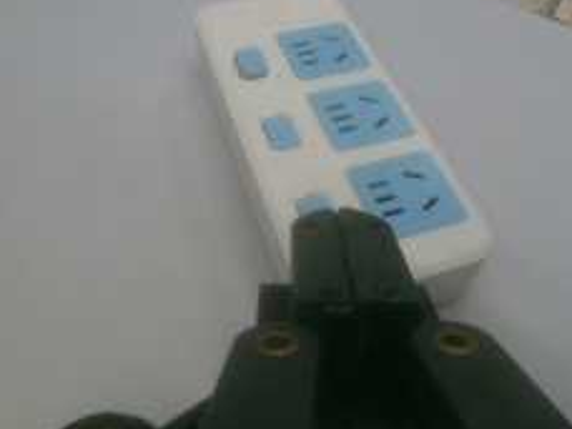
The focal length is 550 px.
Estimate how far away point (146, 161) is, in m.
0.237
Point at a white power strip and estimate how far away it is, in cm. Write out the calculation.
Position in the image: (334, 149)
Endpoints: (247, 183), (418, 119)
Size in pixels = √((418 - 247)² + (183 - 119)²) = 183 px
Actual size ≈ 7.3 cm
Distance from the camera = focal length · actual size / size in pixels = 550 · 7.3 / 183 = 21.9 cm
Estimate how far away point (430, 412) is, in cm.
6.6
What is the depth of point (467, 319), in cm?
19.8
